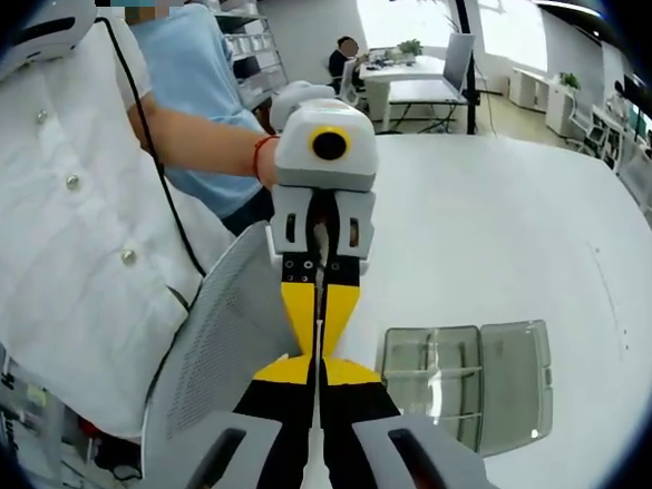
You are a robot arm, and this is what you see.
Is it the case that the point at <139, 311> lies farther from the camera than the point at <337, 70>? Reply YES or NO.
NO
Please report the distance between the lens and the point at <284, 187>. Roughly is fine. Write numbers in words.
eighteen centimetres
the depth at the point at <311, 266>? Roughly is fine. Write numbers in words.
fifteen centimetres
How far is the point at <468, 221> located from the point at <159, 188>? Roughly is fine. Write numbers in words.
forty-eight centimetres
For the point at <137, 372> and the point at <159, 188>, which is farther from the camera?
the point at <159, 188>
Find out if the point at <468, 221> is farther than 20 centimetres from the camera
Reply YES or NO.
YES
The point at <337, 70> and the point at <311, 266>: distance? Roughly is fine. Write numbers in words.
three hundred forty-eight centimetres
